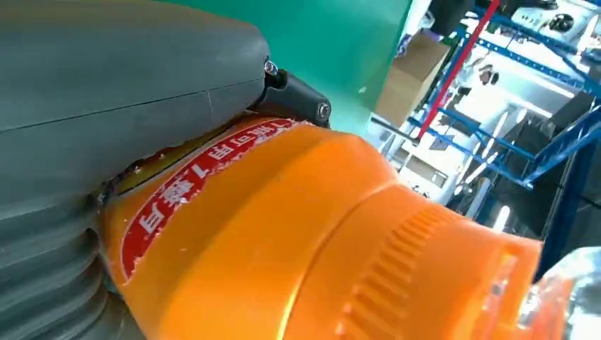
Say the depth of the point at column 311, row 70.

~510 millimetres.

